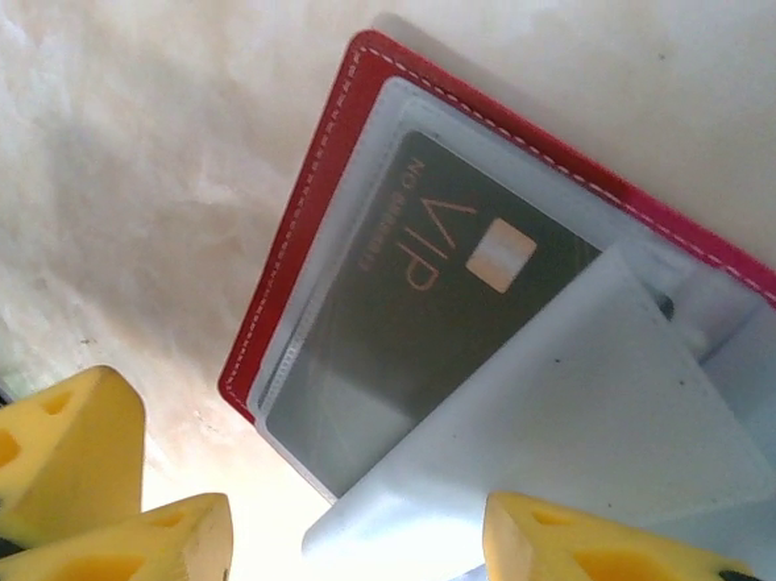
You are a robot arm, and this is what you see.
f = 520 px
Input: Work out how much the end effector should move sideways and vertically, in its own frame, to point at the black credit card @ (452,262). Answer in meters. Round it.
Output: The gripper should go 0.02 meters to the right and 0.04 meters up.
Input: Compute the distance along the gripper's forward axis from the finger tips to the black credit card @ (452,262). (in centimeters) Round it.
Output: 2 centimeters from the fingertips.
